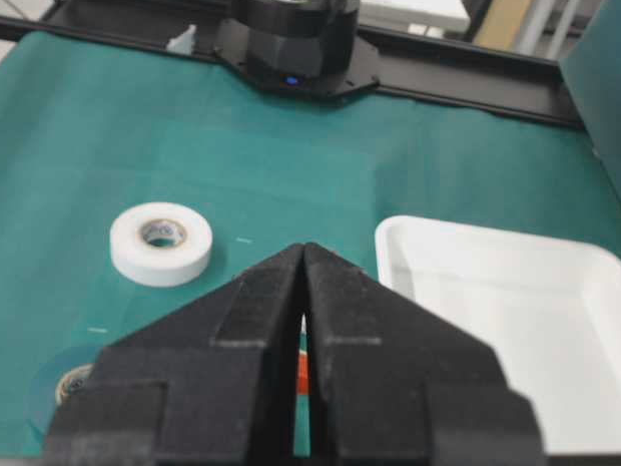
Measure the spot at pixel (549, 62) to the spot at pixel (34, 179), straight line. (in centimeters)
71.7 centimeters
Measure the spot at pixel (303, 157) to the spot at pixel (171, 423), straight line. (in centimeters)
60.4 centimeters
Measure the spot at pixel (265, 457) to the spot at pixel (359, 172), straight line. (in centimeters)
59.5 centimeters
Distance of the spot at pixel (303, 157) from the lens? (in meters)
0.653 meters
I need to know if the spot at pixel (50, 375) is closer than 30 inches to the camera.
yes
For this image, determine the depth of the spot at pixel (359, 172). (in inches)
25.8 inches
